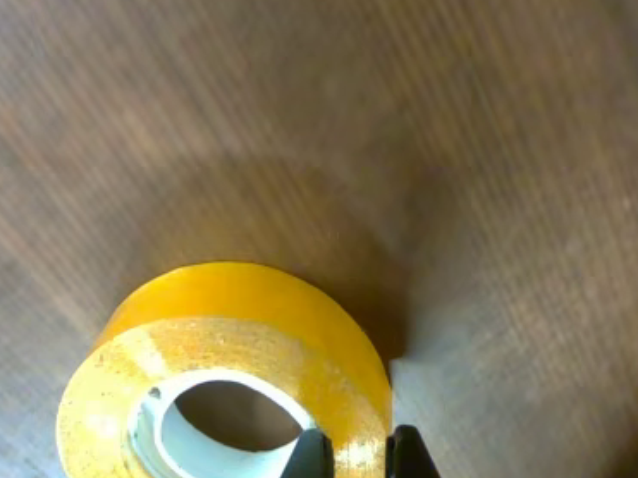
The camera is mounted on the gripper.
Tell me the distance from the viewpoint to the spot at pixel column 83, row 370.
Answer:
That's 89 millimeters.
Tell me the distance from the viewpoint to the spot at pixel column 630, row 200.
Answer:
That's 92 millimeters.
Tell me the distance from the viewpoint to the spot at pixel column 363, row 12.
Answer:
That's 83 millimeters.
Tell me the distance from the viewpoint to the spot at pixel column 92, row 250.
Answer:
That's 99 millimeters.
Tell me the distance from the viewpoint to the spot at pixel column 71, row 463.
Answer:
That's 94 millimeters.
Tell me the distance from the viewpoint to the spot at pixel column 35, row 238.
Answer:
That's 98 millimeters.
